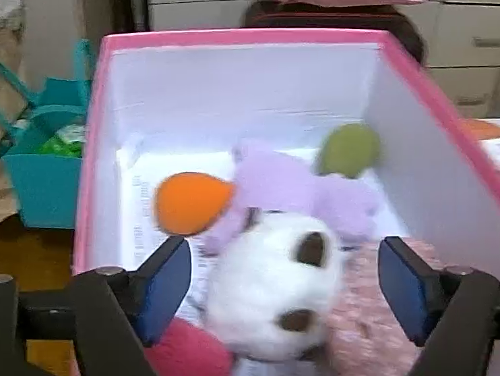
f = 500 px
> Tell me how wide the orange ball is.
0.048 meters
> Report the depth value at the orange ball.
0.312 meters
